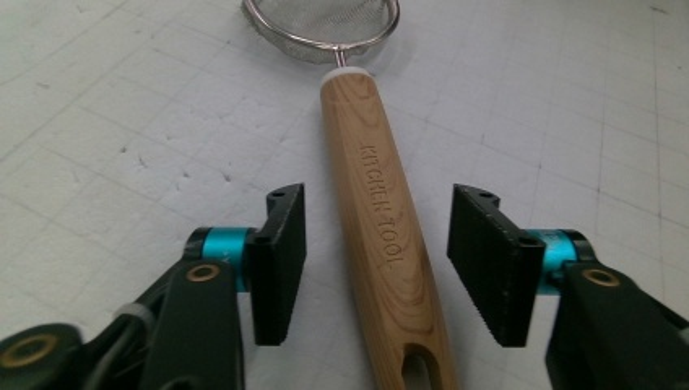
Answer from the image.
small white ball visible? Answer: No.
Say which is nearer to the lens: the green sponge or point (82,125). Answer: I don't see any green sponge in this image.
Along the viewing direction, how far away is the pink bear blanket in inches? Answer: The camera can't see the pink bear blanket from here.
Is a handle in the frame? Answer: Yes.
